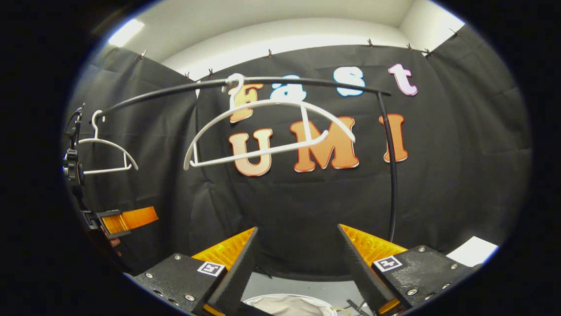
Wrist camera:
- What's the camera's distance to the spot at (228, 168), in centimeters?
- around 114.7 cm
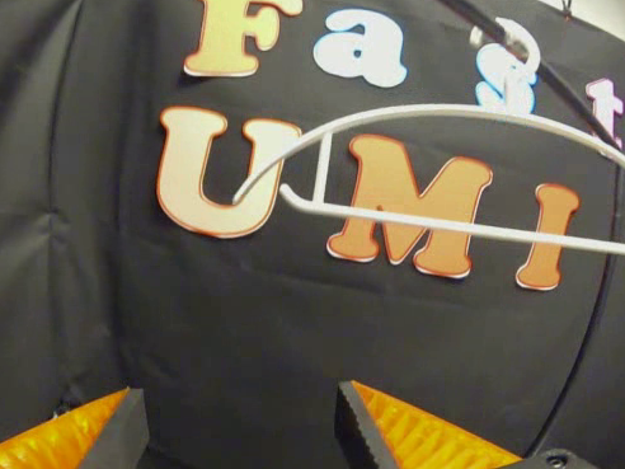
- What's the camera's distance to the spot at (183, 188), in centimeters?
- around 87.8 cm
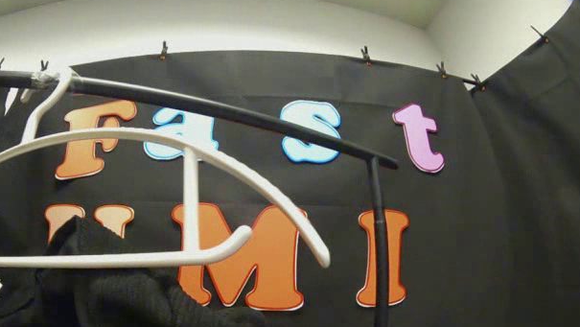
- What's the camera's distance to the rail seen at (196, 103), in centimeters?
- around 29.7 cm
